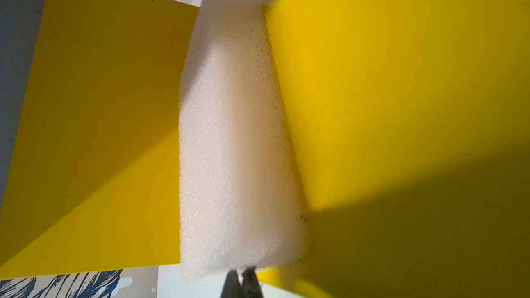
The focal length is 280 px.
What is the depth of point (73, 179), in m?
0.18
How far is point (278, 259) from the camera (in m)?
0.09
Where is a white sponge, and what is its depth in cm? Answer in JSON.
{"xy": [224, 106], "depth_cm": 10.2}
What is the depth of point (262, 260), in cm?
8.6
